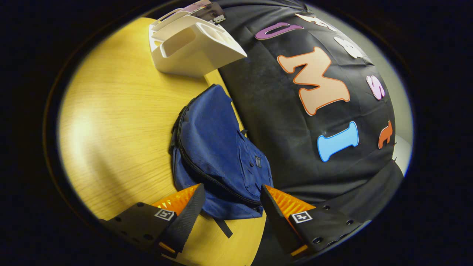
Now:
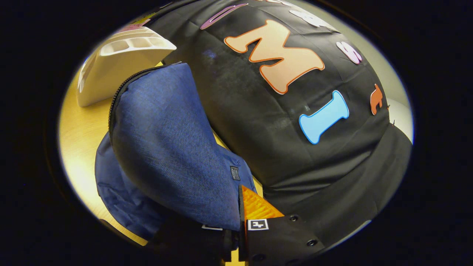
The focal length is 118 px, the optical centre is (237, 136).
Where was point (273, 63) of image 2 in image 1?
[310, 88]
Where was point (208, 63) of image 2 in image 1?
[258, 73]
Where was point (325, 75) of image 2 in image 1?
[348, 106]
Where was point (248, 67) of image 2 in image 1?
[290, 86]
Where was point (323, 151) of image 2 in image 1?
[329, 169]
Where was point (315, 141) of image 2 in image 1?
[325, 159]
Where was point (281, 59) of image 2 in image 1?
[318, 86]
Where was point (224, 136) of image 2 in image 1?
[254, 138]
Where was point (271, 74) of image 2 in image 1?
[307, 97]
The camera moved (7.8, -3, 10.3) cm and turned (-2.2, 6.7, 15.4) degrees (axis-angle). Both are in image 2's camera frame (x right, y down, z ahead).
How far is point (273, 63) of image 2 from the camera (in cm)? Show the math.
Match in image 1: (310, 88)
Lens distortion: too large to triangulate
Depth by eye ≈ 39.5 cm
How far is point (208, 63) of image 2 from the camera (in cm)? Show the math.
Match in image 1: (258, 73)
Lens distortion: too large to triangulate
Depth by eye ≈ 44.0 cm
